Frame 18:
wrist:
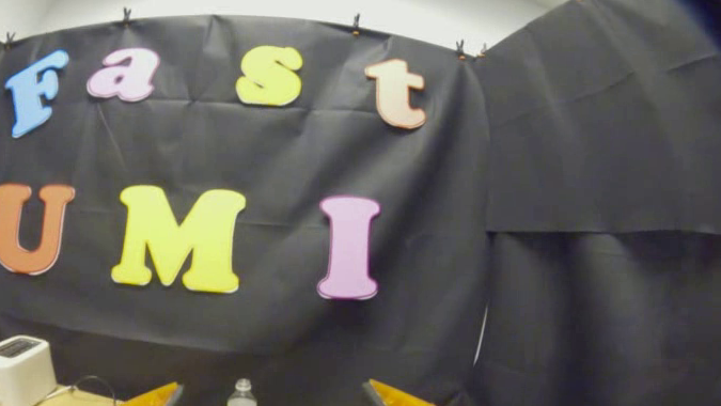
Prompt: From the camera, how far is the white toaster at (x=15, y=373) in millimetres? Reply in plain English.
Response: The picture puts the white toaster at (x=15, y=373) at a depth of 357 mm.

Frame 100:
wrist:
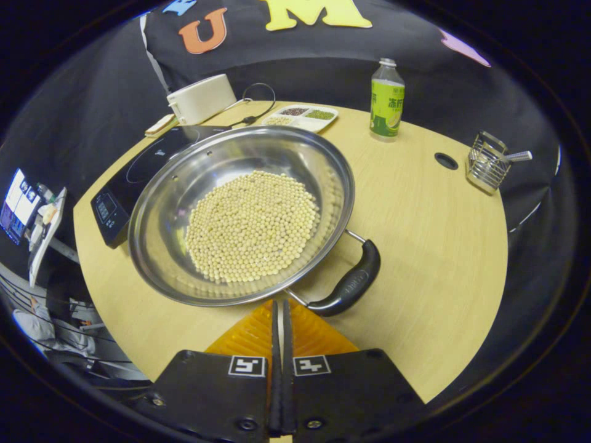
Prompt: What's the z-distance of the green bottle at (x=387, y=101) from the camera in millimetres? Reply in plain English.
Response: Seen from the camera, the green bottle at (x=387, y=101) lies at a depth of 269 mm.

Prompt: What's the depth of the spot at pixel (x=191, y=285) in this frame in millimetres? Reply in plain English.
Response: The spot at pixel (x=191, y=285) is at a depth of 172 mm.

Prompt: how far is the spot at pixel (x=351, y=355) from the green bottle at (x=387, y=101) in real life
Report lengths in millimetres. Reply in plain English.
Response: Going straight from the green bottle at (x=387, y=101) to the spot at pixel (x=351, y=355) covers 401 mm.

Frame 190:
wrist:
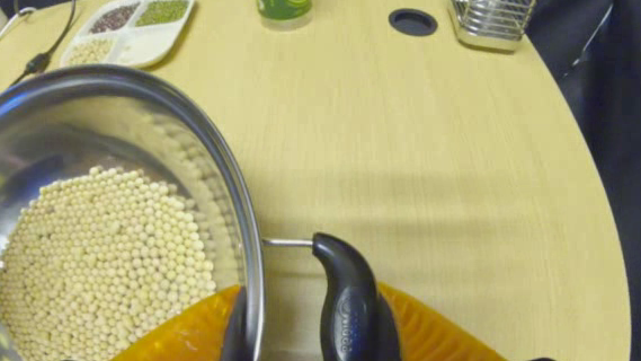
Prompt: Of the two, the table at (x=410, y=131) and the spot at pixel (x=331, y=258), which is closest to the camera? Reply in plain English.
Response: The nearer to the camera, of the table at (x=410, y=131) and the spot at pixel (x=331, y=258), is the spot at pixel (x=331, y=258).

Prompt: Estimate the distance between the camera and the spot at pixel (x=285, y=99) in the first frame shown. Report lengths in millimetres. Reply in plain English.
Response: The picture puts the spot at pixel (x=285, y=99) in the first frame shown at a depth of 1020 mm.

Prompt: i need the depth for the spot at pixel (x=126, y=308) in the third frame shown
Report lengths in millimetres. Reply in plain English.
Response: Along the camera's viewing axis, the spot at pixel (x=126, y=308) in the third frame shown is 181 mm out.

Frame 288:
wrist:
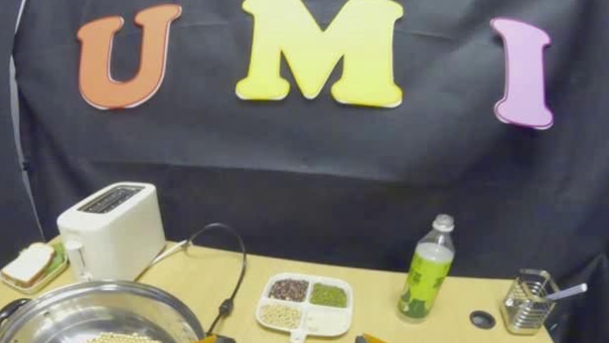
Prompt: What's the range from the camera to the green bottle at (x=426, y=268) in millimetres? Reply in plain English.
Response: The depth of the green bottle at (x=426, y=268) is 448 mm.

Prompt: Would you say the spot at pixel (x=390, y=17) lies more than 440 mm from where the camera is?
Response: yes

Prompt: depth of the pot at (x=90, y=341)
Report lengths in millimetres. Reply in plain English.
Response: Measured from the camera, the pot at (x=90, y=341) is 276 mm away.

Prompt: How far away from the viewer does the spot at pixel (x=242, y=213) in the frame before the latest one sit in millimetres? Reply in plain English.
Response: The camera depth at the spot at pixel (x=242, y=213) in the frame before the latest one is 138 mm.

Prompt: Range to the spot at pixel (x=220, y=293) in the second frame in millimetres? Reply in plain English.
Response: As far as I can tell, the spot at pixel (x=220, y=293) in the second frame is 167 mm from the camera.

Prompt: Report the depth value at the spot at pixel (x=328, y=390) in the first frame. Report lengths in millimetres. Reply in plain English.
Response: The range from the camera to the spot at pixel (x=328, y=390) in the first frame is 838 mm.

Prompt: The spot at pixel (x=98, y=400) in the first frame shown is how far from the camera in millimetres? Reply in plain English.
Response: The range from the camera to the spot at pixel (x=98, y=400) in the first frame shown is 530 mm.

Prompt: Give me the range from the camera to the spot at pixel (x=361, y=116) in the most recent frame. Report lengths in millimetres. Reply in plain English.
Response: Seen from the camera, the spot at pixel (x=361, y=116) in the most recent frame lies at a depth of 686 mm.

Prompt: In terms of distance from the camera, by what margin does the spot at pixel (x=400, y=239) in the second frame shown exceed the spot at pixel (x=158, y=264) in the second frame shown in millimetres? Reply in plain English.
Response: The range offset of the spot at pixel (x=400, y=239) in the second frame shown beyond the spot at pixel (x=158, y=264) in the second frame shown is 49 mm.

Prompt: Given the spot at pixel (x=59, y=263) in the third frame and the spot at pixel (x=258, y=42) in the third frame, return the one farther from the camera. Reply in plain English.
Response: Of the two, the spot at pixel (x=59, y=263) in the third frame and the spot at pixel (x=258, y=42) in the third frame, the farther is the spot at pixel (x=258, y=42) in the third frame.

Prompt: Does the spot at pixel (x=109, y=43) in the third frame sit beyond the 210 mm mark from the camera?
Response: yes

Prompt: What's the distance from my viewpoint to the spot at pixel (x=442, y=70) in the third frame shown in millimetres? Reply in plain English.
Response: From the lens, the spot at pixel (x=442, y=70) in the third frame shown is about 336 mm away.

